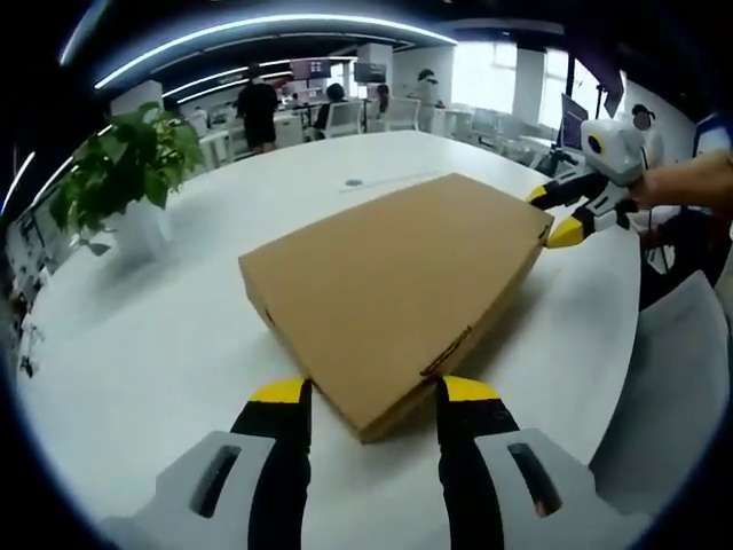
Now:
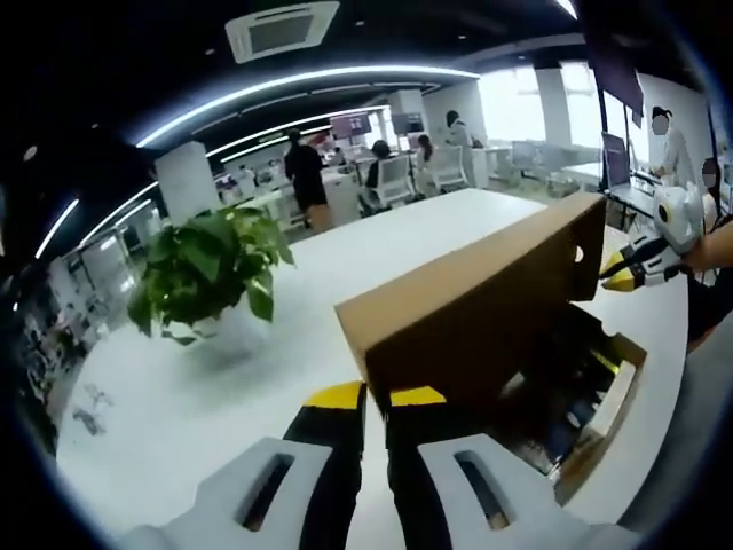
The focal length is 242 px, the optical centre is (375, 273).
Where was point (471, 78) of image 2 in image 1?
[448, 43]
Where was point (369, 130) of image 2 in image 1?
[328, 75]
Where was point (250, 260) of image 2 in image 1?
[161, 157]
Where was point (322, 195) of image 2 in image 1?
[272, 135]
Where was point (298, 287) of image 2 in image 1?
[211, 198]
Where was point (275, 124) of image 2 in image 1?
[237, 66]
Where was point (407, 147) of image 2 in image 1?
[364, 96]
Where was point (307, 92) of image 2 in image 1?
[273, 35]
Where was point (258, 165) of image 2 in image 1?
[214, 107]
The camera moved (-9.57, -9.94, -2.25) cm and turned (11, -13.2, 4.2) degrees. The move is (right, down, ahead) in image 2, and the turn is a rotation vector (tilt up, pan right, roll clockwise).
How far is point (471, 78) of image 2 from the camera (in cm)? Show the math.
In image 1: (448, 43)
Lens distortion: too large to triangulate
Depth ~ 403.9 cm
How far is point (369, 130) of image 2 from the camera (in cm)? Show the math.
In image 1: (328, 75)
Lens distortion: too large to triangulate
Depth ~ 306.2 cm
